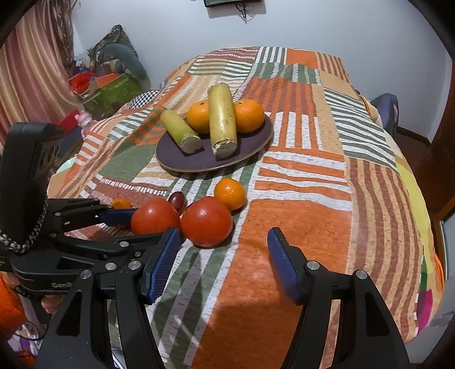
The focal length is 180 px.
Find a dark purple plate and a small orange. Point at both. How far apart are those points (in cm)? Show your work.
Dark purple plate: pixel (250, 150), depth: about 22.5 cm
Small orange: pixel (229, 193), depth: about 16.9 cm
Gap across the image: about 6.2 cm
Depth gap = 22.5 - 16.9 = 5.6 cm
Total distance = sqrt(gap across the image^2 + depth gap^2) = sqrt(6.2^2 + 5.6^2) = 8.4 cm
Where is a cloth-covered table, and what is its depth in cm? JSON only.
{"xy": [341, 170], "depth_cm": 19.4}
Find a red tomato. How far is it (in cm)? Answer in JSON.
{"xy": [155, 217], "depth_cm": 14.7}
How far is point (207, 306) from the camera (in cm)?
11.3
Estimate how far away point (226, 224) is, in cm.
14.8
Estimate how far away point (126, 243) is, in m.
0.110
